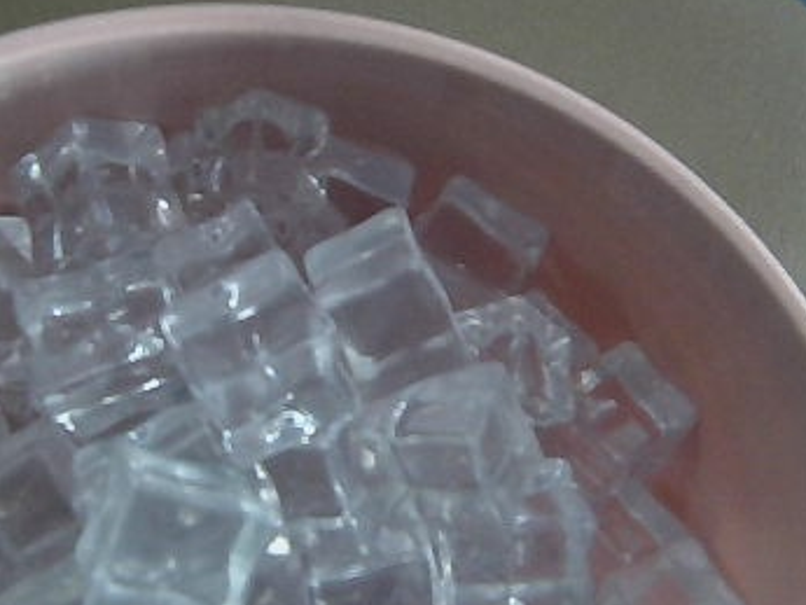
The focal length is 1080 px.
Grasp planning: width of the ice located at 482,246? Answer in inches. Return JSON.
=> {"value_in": 1}
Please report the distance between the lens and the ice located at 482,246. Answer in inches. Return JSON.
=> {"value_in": 8}
